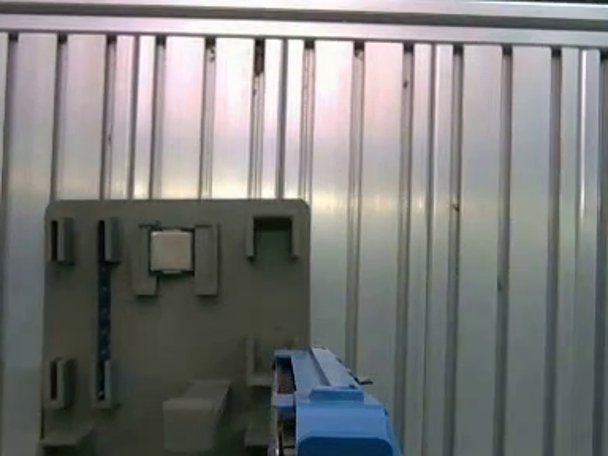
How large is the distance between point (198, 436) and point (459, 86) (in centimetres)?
34.7

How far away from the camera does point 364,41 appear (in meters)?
0.524

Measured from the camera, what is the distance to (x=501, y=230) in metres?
0.512

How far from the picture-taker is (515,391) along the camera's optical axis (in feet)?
1.624

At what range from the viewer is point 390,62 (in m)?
0.521

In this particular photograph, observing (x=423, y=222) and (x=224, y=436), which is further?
(x=423, y=222)

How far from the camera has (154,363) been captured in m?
0.480

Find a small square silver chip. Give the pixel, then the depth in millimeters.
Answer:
(170,254), 481 millimeters

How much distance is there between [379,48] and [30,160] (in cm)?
29.5

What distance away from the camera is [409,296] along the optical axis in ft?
1.643

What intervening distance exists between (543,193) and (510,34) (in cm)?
13.2

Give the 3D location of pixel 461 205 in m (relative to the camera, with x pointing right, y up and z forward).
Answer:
(0.126, 0.018, 0.510)

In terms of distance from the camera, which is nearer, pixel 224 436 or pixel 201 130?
pixel 224 436

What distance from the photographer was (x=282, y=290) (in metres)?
0.490

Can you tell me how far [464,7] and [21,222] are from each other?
1.303ft

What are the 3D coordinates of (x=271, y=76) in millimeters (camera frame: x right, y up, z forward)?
(-26, 121, 517)

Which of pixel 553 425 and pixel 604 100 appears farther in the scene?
pixel 604 100

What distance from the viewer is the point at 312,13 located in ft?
1.713
